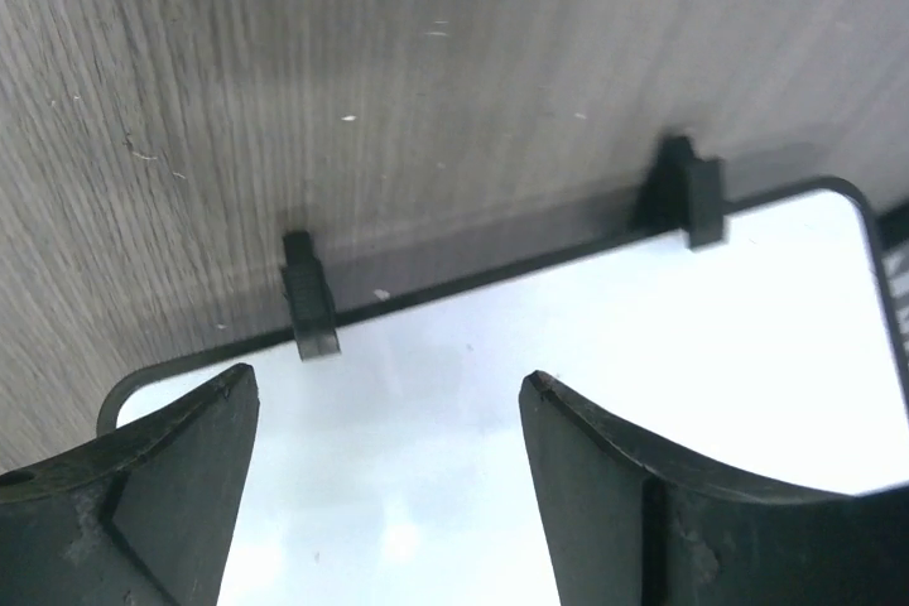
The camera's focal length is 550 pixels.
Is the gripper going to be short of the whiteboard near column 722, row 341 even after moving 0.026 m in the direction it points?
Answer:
Yes.
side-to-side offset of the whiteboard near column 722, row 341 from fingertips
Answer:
Right by 5.0 in.
